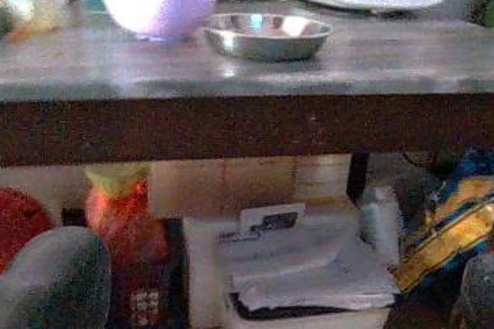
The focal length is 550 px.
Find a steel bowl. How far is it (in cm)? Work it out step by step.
Location: (262, 41)
Edges: (206, 37), (326, 37)
Size in pixels = 326 - 206 = 120 px
Physical size ≈ 12.9 cm
Distance from the camera = focal length * physical size / size in pixels = 550 * 12.9 / 120 = 59.1 cm
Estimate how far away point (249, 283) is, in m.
0.994
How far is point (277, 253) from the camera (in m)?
1.070
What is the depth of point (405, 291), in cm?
121.0
